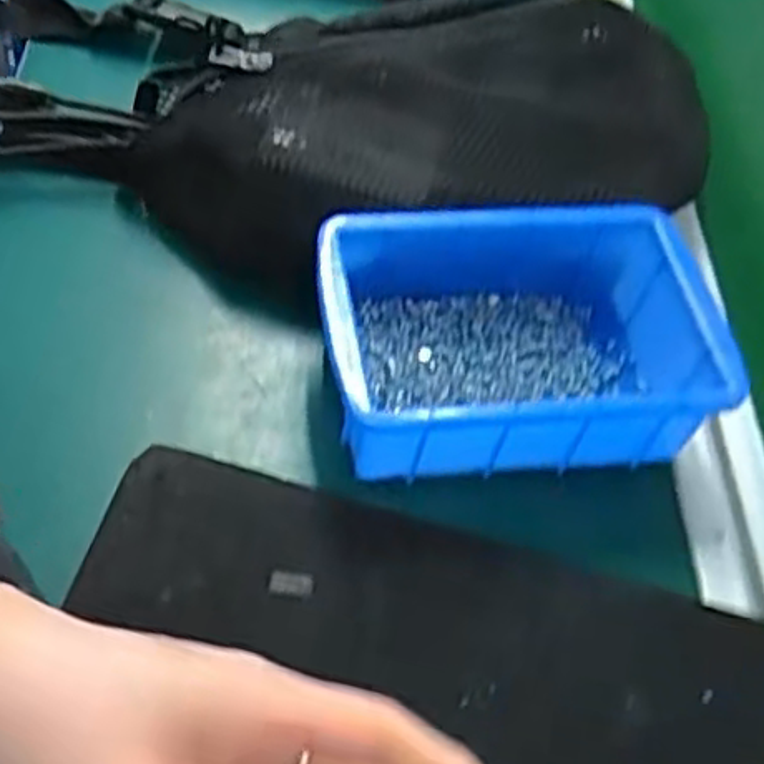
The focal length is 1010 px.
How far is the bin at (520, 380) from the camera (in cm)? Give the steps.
Opposite edges: (326, 355), (732, 333)
Actual span ≈ 16.0 cm
Span in the image = √((732 - 326)² + (355 - 333)²) = 407 px
Depth = focal length × actual span / span in the image = 1010 × 16.0 / 407 = 39.7 cm
